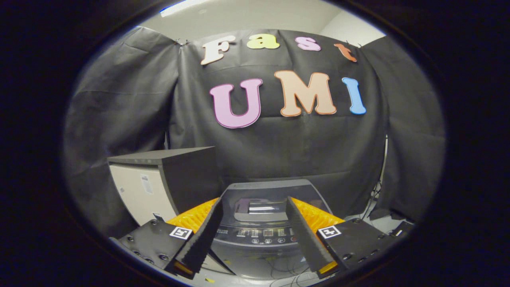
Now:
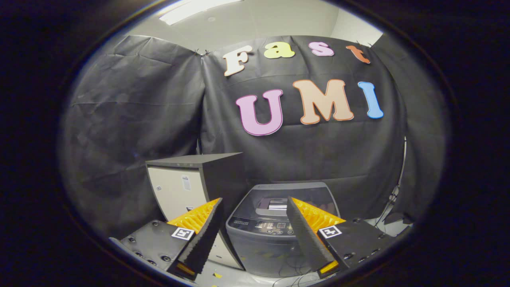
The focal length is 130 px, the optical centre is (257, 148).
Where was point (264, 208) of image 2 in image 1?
[243, 212]
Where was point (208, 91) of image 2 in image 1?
[181, 79]
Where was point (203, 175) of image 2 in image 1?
[163, 174]
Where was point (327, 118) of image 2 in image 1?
[309, 111]
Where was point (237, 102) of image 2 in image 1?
[211, 91]
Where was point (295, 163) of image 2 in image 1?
[273, 158]
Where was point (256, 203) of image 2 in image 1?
[233, 205]
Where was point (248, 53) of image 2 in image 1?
[229, 43]
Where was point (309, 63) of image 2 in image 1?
[294, 56]
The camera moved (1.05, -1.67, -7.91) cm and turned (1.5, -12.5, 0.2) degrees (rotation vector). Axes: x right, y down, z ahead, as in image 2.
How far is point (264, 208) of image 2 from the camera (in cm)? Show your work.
Match in image 1: (243, 212)
Lens distortion: too large to triangulate
Estimated depth ≈ 40.1 cm
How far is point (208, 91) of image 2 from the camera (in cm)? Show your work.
Match in image 1: (181, 79)
Lens distortion: too large to triangulate
Estimated depth ≈ 79.9 cm
